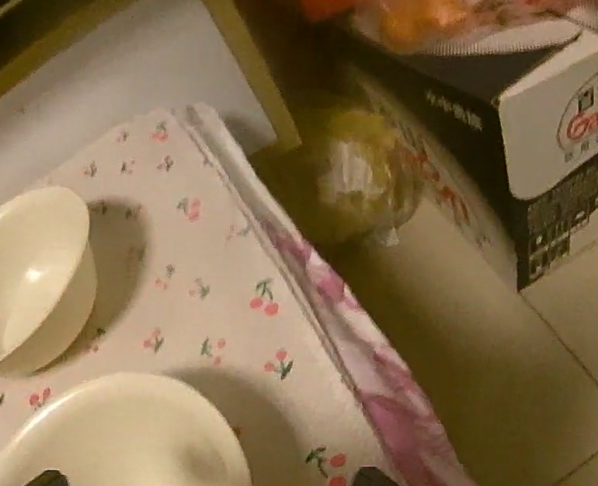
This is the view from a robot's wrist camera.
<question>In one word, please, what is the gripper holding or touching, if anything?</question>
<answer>Nothing</answer>
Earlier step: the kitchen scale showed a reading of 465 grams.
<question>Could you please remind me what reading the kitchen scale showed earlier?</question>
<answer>The kitchen scale showed a reading of 465 grams.</answer>
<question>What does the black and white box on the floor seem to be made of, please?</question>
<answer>It seems to be made of cardboard.</answer>
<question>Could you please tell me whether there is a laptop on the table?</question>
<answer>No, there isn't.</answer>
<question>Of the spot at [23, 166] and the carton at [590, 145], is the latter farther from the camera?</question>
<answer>yep</answer>
